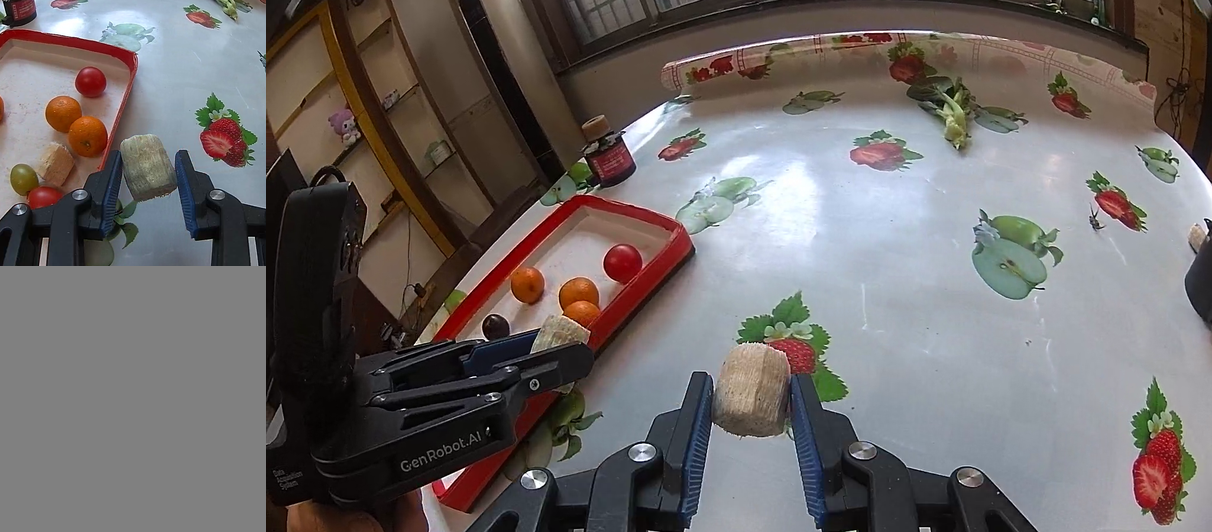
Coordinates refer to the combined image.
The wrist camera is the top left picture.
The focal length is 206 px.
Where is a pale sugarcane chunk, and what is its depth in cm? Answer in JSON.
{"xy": [148, 171], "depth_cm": 10.6}
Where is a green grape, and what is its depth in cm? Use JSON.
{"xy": [23, 178], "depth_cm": 13.6}
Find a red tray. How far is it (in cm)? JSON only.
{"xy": [125, 97], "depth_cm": 19.1}
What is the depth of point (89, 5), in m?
0.345
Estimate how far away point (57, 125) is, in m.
0.172
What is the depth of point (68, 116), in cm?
17.3
